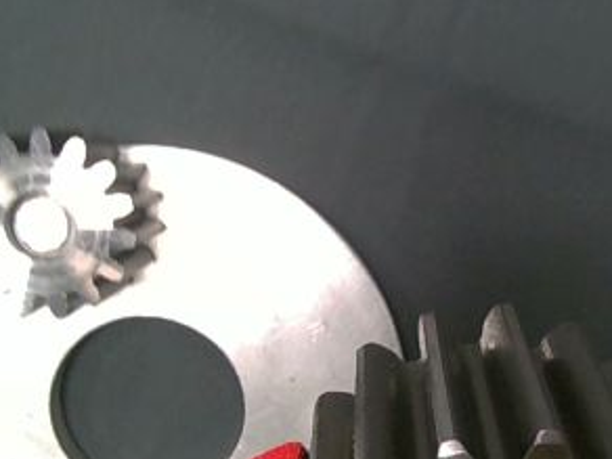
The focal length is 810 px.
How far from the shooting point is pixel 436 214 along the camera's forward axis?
219 millimetres

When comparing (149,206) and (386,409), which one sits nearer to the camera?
(386,409)

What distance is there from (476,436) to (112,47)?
0.17 metres

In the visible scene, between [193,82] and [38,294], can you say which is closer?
[38,294]

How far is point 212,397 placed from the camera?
0.742 feet

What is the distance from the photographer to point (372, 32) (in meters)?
0.21

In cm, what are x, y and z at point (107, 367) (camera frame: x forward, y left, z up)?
(22.8, 5.3, -3.8)

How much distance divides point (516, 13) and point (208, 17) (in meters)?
0.08

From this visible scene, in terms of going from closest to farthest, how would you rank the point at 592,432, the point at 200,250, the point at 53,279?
the point at 592,432 → the point at 53,279 → the point at 200,250

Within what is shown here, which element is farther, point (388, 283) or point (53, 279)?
point (388, 283)

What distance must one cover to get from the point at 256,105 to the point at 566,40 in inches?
3.37

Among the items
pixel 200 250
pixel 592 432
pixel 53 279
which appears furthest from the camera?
pixel 200 250

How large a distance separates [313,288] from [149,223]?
4.5 cm

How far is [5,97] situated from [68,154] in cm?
4.2

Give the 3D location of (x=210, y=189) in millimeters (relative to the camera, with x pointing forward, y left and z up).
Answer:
(216, 24, 10)

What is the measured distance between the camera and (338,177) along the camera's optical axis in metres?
0.22

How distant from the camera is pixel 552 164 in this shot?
216mm

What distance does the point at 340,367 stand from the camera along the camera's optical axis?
0.22 m

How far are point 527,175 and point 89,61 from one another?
0.12 metres

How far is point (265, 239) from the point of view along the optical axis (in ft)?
0.71

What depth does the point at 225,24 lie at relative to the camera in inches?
8.58

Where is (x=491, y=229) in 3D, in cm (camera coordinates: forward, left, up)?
(21.9, -5.2, 0.0)

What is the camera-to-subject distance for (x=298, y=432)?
22.1 centimetres
